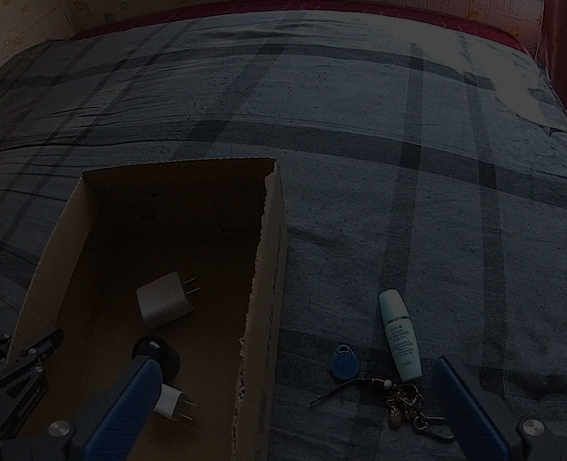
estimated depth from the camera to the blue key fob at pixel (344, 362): 271 mm
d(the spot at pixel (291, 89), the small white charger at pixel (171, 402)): 506 mm
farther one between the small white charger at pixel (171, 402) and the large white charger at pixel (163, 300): the large white charger
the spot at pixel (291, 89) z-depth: 540 mm
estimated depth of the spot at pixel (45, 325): 232 mm
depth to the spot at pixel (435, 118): 467 mm
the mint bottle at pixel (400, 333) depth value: 265 mm
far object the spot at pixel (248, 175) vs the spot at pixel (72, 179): the spot at pixel (72, 179)
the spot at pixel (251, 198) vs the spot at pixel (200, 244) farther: the spot at pixel (200, 244)
